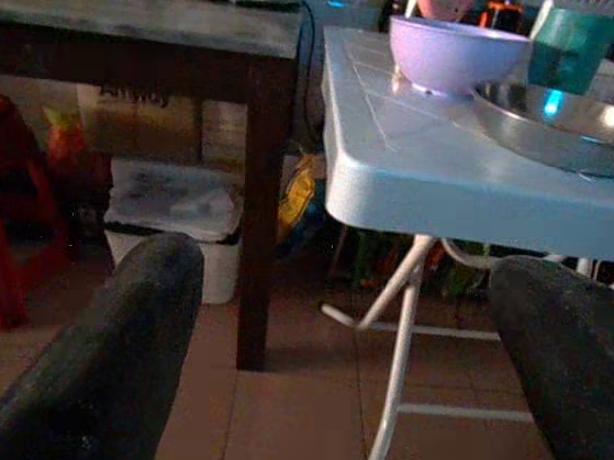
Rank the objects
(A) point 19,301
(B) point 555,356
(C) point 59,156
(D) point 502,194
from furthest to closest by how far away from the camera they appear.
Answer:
(C) point 59,156, (A) point 19,301, (D) point 502,194, (B) point 555,356

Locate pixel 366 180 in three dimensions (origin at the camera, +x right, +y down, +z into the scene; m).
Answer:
(0.036, -0.030, 0.275)

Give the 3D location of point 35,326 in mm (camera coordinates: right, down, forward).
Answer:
(-630, 225, 1044)

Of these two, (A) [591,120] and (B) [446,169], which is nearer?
(B) [446,169]

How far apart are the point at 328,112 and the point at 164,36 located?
314mm

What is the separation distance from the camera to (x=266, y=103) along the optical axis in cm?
66.9

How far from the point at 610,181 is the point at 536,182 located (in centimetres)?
6.3

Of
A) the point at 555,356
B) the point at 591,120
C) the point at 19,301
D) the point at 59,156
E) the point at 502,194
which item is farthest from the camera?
the point at 59,156

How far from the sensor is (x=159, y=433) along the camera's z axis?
8.0cm

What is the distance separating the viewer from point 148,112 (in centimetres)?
114.2

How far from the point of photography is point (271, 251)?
834 mm

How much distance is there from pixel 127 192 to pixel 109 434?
1125mm

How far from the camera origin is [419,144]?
0.32 metres

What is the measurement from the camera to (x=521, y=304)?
87mm

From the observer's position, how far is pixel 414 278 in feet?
2.55

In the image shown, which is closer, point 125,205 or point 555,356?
point 555,356

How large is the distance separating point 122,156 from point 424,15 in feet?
2.75

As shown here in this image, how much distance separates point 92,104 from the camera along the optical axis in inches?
44.56

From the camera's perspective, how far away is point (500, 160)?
311 mm

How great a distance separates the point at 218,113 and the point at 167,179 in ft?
0.71

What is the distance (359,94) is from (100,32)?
15.38 inches

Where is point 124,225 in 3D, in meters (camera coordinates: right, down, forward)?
(-0.412, -0.010, 1.017)

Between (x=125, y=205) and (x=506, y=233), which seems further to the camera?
(x=125, y=205)
